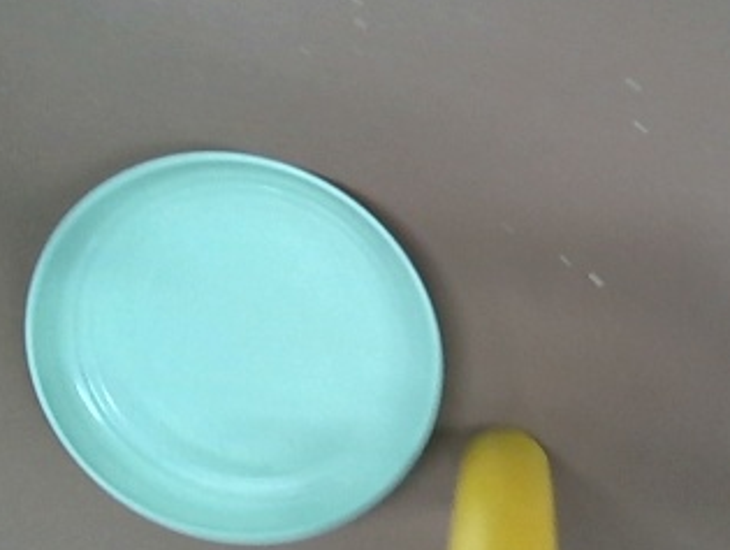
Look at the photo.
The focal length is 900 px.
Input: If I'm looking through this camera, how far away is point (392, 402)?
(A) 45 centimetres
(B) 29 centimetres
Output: (A)
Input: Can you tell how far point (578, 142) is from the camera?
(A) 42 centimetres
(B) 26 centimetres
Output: (A)
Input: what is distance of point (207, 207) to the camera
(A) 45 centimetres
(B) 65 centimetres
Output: (A)
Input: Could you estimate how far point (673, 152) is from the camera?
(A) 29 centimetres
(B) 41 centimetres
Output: (B)
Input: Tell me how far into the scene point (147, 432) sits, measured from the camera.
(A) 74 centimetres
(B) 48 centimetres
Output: (B)
